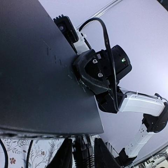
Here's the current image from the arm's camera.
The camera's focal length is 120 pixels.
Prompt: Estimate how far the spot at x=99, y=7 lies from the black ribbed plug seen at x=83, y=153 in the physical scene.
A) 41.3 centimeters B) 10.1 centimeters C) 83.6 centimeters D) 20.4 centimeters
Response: C

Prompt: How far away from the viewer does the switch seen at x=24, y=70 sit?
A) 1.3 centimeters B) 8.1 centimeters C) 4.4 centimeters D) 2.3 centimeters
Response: C

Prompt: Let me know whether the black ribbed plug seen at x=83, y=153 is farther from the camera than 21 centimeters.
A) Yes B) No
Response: B

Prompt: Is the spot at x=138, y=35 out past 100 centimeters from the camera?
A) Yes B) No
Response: B

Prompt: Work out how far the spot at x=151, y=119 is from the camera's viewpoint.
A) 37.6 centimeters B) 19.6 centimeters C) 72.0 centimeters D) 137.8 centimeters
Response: A

